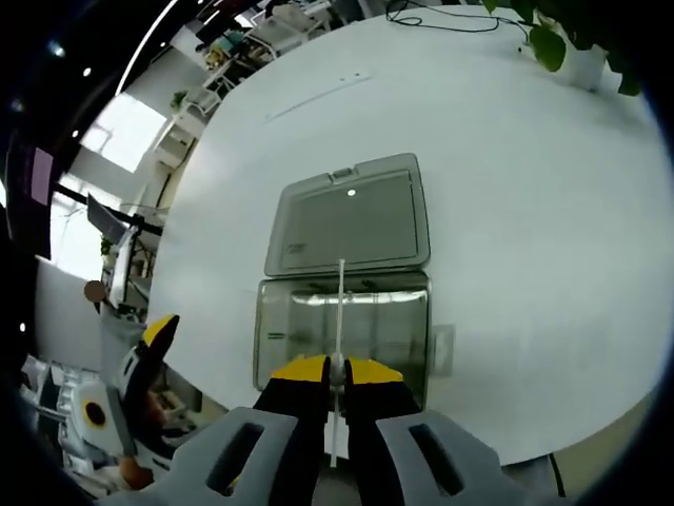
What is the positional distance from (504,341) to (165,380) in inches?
69.93

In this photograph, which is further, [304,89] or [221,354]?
[304,89]

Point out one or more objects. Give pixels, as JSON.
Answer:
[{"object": "clear divider", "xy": [339, 327]}]

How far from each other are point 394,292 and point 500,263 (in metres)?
0.103

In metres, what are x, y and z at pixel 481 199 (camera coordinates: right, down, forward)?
(0.140, -0.057, 0.179)

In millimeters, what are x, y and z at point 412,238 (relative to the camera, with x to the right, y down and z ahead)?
(60, -15, 173)

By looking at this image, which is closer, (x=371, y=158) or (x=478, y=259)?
(x=478, y=259)

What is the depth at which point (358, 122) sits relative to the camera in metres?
0.284

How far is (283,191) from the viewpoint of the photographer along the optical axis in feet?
0.862

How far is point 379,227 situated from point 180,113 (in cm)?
384.6

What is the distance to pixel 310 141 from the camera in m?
0.321

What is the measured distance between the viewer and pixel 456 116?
213mm

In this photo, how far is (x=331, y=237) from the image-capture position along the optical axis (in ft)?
0.711

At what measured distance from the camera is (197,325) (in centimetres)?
34.0

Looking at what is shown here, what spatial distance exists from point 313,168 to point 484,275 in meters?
0.254

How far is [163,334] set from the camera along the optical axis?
0.158m

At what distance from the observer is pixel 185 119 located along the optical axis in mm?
2341

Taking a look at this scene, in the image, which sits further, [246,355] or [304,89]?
[304,89]
